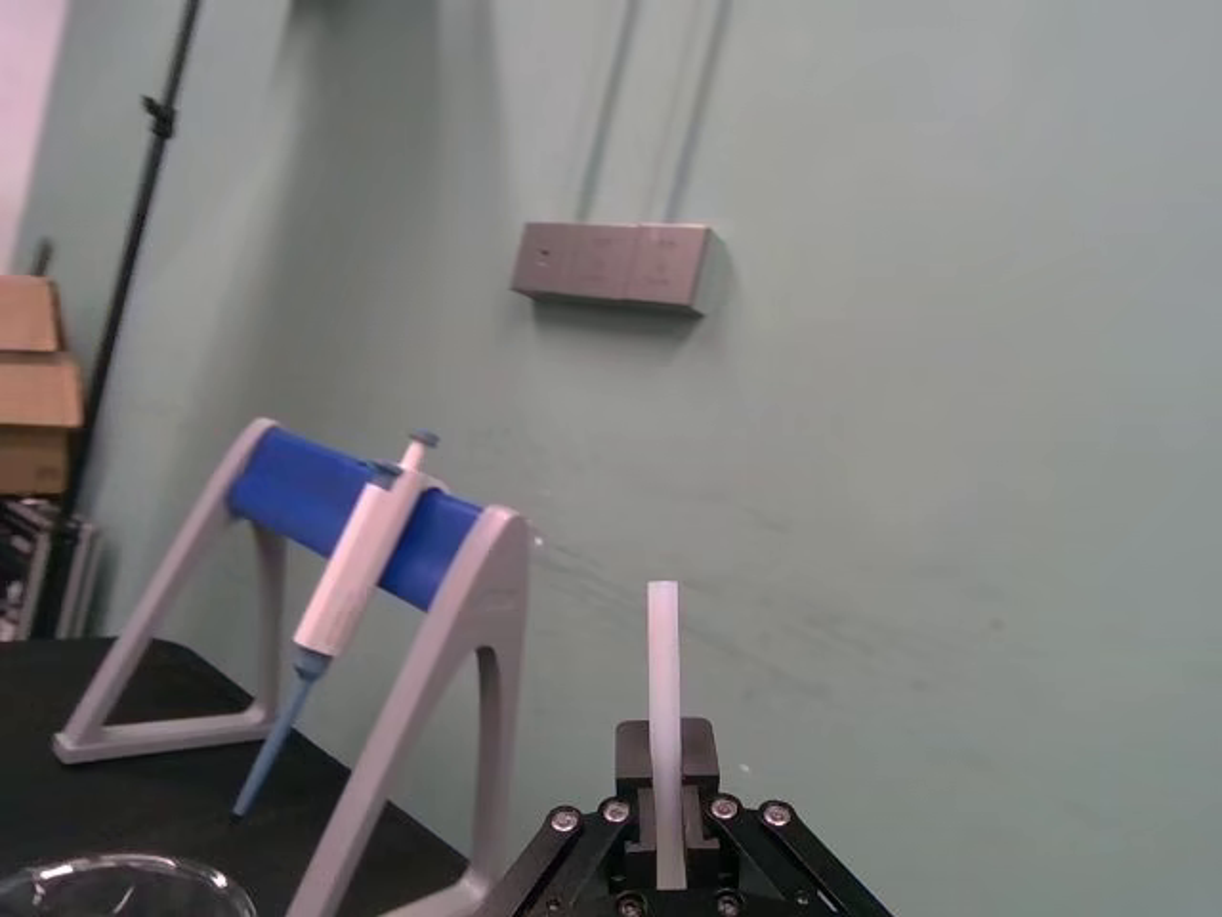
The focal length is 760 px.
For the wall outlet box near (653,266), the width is 9.2 cm.
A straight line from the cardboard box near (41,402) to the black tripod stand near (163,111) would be 85.8 cm long.
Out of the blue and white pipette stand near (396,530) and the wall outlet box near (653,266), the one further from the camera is the wall outlet box.
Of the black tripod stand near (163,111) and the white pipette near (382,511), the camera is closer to the white pipette.
